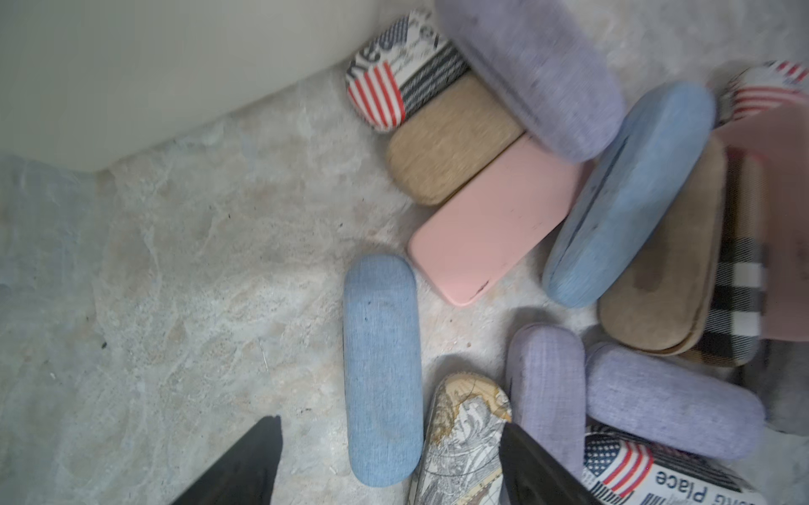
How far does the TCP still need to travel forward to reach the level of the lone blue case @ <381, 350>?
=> ~95 millimeters
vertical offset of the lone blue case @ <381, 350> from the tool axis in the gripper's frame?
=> down: 57 millimeters
